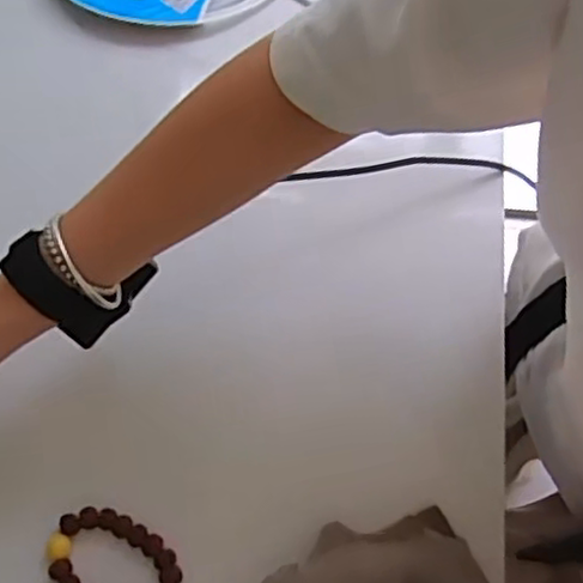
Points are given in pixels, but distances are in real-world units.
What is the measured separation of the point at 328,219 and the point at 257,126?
177mm

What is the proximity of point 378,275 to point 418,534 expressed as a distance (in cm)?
18.4

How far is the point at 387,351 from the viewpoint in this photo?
56.6cm

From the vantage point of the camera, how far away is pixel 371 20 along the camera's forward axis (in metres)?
0.32

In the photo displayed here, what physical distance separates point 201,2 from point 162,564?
42.7cm

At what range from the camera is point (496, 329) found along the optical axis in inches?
21.73

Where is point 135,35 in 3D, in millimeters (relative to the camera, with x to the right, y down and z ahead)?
(-123, -205, 636)

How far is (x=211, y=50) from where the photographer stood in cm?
63.0

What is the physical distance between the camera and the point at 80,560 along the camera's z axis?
1.631 ft

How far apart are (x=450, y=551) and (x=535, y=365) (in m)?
0.17

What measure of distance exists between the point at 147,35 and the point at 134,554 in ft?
1.29

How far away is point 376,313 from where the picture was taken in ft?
1.87

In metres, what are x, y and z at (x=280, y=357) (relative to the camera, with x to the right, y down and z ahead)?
(-0.006, 0.047, 0.569)

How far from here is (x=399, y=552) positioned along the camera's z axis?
1.529 feet

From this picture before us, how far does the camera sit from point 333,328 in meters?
0.57

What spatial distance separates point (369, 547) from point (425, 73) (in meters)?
0.28

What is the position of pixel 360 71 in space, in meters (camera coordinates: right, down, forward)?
(0.030, -0.093, 0.333)

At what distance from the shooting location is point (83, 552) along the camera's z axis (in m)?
0.50
